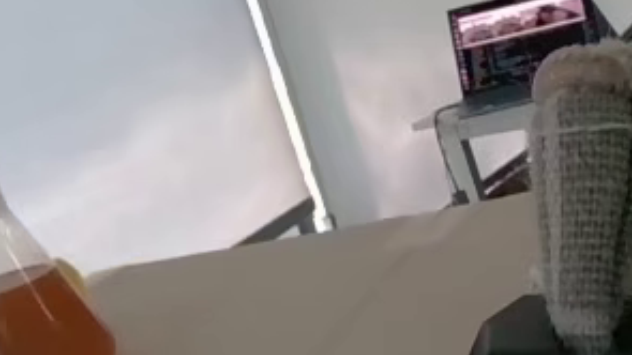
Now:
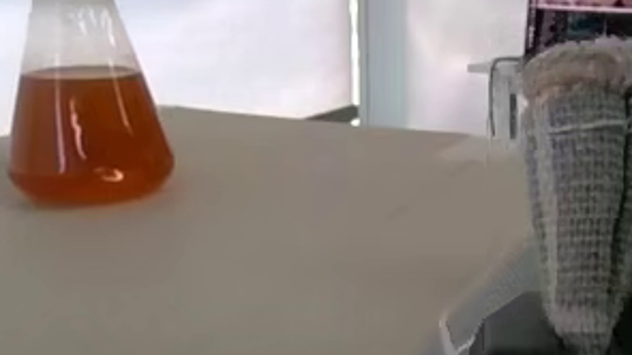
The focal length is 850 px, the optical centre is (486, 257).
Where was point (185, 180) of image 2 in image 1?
[133, 353]
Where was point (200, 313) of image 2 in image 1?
out of view
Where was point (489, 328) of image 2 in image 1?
on the gripper
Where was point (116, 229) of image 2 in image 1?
out of view
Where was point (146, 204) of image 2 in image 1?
out of view
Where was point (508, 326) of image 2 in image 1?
on the gripper
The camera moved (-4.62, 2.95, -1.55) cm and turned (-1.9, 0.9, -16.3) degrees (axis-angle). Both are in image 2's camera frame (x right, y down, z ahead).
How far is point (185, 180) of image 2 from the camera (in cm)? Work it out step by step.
Match in image 1: (133, 353)
Lens distortion: small
Without the rotation = (133, 353) rotated by (1.9, -0.9, 16.3) degrees = (109, 220)
Disparity in x = 109 - 185 = -76 px
Pixels from centre = 109 - 486 = -377 px
Depth = (focal length * move right - pixels from centre * move ahead) / disparity = (850 * (-4.62) - (-377) * (-1.55)) / (-76) = (-3927 - 584.35) / (-76) = -4511.35 / (-76) = 59.4 cm
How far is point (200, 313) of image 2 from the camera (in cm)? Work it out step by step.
Match in image 1: out of view, so can't triangulate
Depth ≈ 36.6 cm
